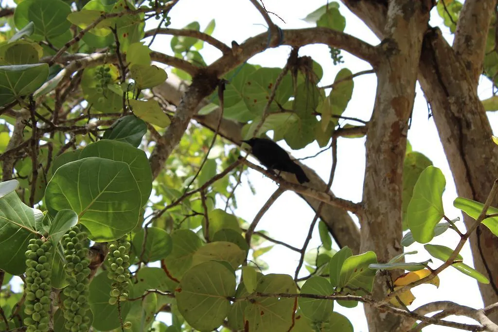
<question>What is the depth value of the curved branch at (190, 34)?</question>
<answer>About 2.02m.</answer>
<question>Is pixel (259, 43) nearer than 3m to the camera or not? Write 1 for yes and 0 for no.</question>
<answer>1</answer>
<question>What's the camera's distance to the thin twig at (261, 213)?</question>
<answer>It's roughly 1.89m from the lens.</answer>
<question>Between the black bird and the unripe berry bunch at (119, 269), which is nearer the lens?</question>
<answer>The unripe berry bunch, I think.</answer>
<question>What depth does the camera see the round sea grape leaf at (97, 196) at?</question>
<answer>The camera is 1.35m from the round sea grape leaf at (97, 196).</answer>
<question>From the camera's point of view, is pixel (112, 214) or pixel (379, 159) farther away?</question>
<answer>Pixel (379, 159) is more distant.</answer>
<question>From the camera, how far is pixel (110, 106)?</question>
<answer>Roughly 1.97m from the viewpoint.</answer>
